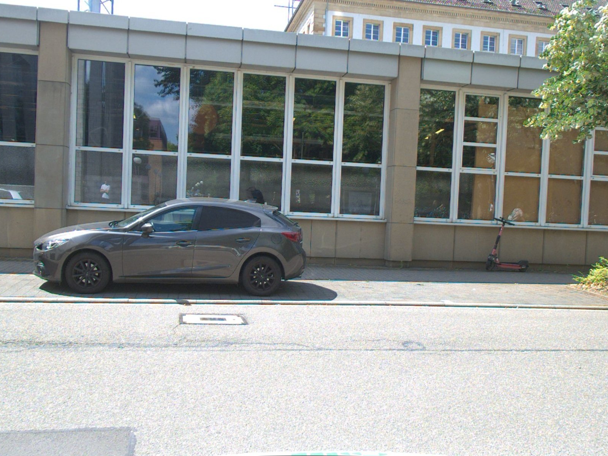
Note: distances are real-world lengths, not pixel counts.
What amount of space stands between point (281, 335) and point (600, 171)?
1188 cm

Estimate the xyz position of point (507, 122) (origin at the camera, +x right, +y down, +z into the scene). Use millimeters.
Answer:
(4961, -2463, 14925)

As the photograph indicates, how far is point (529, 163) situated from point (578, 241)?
7.28 ft

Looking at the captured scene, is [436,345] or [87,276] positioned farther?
[87,276]

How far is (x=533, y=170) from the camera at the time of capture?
1523 cm

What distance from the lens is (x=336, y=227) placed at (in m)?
14.2

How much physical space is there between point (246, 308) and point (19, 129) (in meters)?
20.3

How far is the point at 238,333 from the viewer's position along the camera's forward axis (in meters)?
7.05

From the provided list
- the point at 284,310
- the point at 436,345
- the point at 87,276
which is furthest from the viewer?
the point at 87,276

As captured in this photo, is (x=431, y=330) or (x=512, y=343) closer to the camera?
(x=512, y=343)

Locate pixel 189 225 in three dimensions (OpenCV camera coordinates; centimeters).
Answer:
(-209, -5, 1115)

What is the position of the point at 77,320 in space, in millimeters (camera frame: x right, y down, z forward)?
(-2795, 1093, 7604)

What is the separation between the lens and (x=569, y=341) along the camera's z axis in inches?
291

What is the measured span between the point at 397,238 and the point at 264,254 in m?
4.91

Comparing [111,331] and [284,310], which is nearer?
[111,331]

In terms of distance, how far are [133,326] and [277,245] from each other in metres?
3.05

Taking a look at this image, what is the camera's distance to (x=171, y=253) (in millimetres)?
9555

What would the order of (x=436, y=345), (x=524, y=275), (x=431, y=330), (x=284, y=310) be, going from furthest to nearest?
(x=524, y=275)
(x=284, y=310)
(x=431, y=330)
(x=436, y=345)

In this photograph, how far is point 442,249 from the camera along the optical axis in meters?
14.7

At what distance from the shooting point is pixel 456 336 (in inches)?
291

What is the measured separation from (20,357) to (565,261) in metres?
13.2

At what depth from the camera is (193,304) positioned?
357 inches

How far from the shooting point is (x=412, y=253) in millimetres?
14194
